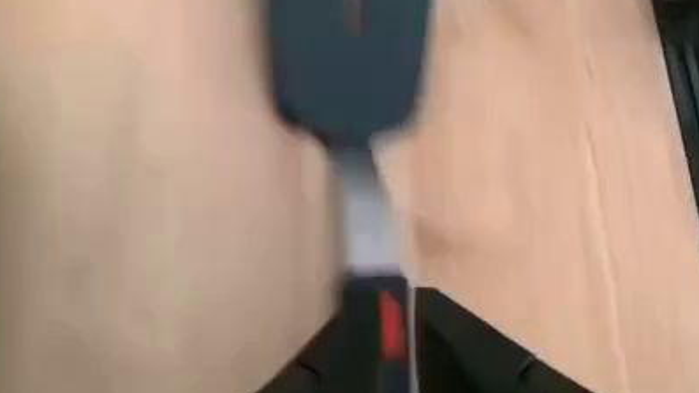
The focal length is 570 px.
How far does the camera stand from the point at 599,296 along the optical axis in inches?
9.83

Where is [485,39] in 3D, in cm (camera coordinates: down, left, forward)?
(-7.5, -6.5, 27.6)

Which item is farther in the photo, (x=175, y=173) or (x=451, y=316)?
(x=175, y=173)

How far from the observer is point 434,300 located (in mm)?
99

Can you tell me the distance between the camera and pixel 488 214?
247 mm

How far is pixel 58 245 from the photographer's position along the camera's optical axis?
196mm

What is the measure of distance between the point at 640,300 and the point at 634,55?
131 millimetres

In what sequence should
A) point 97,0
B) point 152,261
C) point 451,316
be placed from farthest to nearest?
point 97,0
point 152,261
point 451,316

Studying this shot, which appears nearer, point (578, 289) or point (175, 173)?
point (175, 173)

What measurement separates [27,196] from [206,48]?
0.292ft

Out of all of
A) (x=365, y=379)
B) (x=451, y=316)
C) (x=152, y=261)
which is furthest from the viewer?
(x=152, y=261)

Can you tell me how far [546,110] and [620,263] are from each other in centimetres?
7.9

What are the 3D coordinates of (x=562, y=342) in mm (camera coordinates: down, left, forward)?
(62, -90, 238)

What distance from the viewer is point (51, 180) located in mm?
202

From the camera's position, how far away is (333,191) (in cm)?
23.0

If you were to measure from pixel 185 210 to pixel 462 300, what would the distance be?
115 millimetres

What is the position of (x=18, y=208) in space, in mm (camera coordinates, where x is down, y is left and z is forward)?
(4, 114, 196)

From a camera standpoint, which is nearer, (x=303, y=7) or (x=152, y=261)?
(x=152, y=261)

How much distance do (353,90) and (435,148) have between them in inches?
1.79

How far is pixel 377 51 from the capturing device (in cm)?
24.1

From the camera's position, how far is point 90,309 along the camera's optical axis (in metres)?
0.192

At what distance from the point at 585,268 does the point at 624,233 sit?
30 millimetres

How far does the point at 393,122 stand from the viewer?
24.1cm
